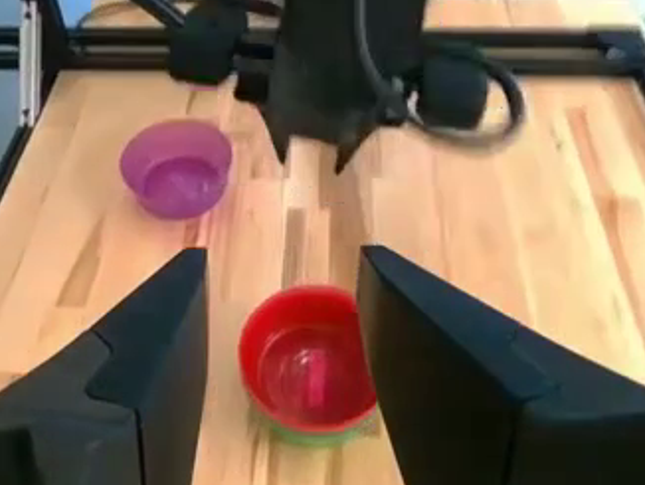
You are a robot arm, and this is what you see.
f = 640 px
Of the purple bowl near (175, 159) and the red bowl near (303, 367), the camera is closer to the red bowl.
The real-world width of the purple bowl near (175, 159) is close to 11.7 centimetres.
